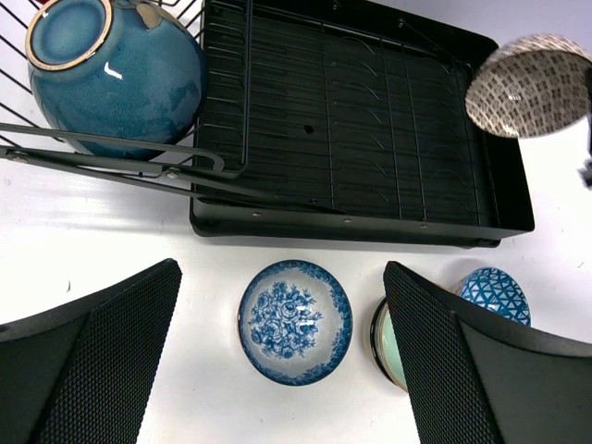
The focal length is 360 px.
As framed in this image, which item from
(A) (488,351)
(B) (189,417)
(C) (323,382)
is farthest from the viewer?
(C) (323,382)

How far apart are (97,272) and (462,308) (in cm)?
36.6

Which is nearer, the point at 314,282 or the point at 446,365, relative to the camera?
the point at 446,365

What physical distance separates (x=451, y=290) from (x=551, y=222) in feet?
0.88

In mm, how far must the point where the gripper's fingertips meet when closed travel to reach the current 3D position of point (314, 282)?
245

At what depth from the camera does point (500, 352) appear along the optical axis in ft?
0.22

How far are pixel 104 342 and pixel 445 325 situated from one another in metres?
0.09

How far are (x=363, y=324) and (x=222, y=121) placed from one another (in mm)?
298

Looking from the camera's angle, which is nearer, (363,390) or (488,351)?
(488,351)

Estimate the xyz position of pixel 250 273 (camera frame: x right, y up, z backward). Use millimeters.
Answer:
(-51, -56, -418)

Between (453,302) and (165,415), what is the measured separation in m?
0.35

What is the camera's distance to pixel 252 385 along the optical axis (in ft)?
1.28

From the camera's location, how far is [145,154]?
0.848ft

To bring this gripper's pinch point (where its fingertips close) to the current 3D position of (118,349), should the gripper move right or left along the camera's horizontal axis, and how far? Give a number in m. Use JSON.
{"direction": "left", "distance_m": 0.043}

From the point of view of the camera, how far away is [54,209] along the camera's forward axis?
36.7cm

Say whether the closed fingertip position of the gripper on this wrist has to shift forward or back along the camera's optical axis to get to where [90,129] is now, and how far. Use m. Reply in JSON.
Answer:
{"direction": "forward", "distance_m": 0.085}

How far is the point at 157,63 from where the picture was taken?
8.95 inches

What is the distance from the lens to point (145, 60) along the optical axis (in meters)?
0.22

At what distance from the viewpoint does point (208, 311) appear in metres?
0.39

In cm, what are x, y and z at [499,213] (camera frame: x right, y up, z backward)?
(28.1, 1.5, -49.4)

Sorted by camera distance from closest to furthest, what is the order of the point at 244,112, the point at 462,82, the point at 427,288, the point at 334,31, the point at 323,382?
the point at 427,288, the point at 244,112, the point at 323,382, the point at 334,31, the point at 462,82

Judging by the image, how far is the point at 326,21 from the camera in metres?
0.48

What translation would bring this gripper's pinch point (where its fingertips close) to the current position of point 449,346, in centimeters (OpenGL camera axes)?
(4.4, -1.2, 6.1)

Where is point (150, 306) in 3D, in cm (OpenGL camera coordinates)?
(-4.8, -2.7, -12.0)

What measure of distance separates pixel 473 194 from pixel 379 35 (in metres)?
0.26

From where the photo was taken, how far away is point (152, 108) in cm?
23.5
